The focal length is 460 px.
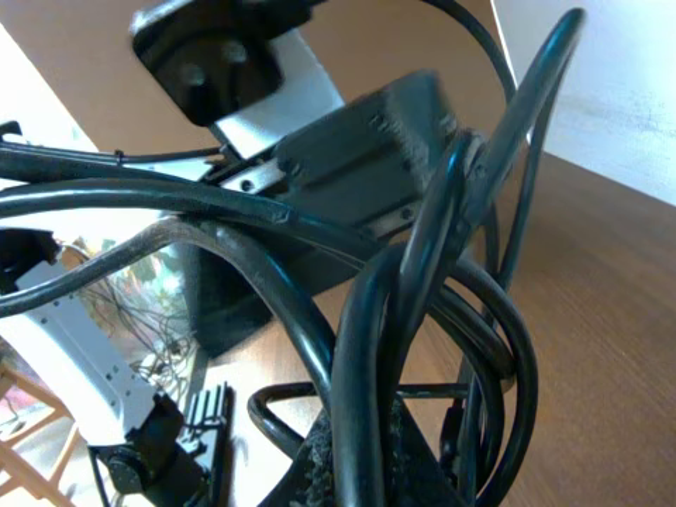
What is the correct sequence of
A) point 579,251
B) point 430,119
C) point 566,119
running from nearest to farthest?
point 430,119 → point 579,251 → point 566,119

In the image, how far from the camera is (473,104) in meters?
0.990

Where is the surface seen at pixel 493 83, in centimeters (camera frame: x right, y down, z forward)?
(34.2, -37.3, 97.6)

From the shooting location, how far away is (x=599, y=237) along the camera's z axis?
0.670 meters

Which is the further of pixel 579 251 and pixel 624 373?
pixel 579 251

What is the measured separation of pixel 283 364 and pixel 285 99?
0.632 m

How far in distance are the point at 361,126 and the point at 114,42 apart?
82.4cm

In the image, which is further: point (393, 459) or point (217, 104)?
point (217, 104)

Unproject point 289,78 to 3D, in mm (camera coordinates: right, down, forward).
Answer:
(-20, -72, 189)

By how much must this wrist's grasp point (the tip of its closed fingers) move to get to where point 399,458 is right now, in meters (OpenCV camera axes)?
(0.001, -0.005, -0.030)

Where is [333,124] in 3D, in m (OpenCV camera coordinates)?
(-0.002, -0.050, 0.177)

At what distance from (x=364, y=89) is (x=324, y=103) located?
804 millimetres

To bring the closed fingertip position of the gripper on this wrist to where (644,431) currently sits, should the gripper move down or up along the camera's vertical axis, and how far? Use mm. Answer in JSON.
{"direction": "down", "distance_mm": 135}

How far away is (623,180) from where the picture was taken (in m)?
0.752

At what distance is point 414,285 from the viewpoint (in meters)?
0.085

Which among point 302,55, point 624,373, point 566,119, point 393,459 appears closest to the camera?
point 393,459

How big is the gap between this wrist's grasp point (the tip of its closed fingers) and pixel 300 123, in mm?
139

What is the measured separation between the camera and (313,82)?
0.632ft

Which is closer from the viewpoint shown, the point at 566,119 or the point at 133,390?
the point at 133,390

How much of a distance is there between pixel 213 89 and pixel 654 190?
0.742m

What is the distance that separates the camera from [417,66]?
3.093ft

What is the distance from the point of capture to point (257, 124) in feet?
0.647

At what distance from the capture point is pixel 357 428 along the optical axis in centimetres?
6.4

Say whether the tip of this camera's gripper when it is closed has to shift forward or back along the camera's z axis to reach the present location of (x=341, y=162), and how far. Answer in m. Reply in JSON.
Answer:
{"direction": "forward", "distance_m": 0.085}

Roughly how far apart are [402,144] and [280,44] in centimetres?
6.3

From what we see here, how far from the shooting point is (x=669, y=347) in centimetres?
46.6

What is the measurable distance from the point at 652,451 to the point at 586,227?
15.75 inches
